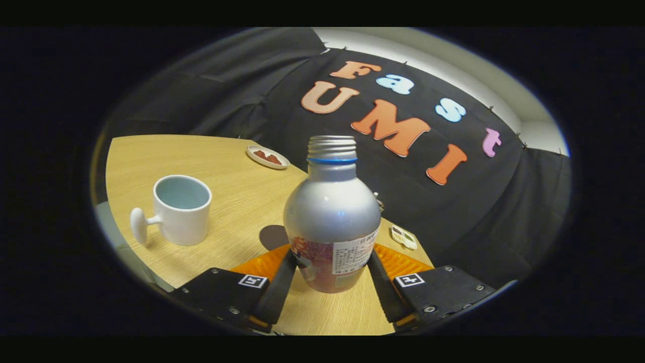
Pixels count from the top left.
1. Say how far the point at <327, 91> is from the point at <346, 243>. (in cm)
I'd say 100.8 cm.
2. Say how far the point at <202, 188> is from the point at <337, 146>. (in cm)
I'd say 20.7 cm.
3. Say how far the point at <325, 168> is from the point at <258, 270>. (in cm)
I'd say 9.3 cm.
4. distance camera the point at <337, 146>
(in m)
Close to 0.091 m.
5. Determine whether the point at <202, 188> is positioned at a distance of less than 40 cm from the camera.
yep
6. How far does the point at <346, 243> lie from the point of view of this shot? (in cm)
Somewhere near 9.2 cm.
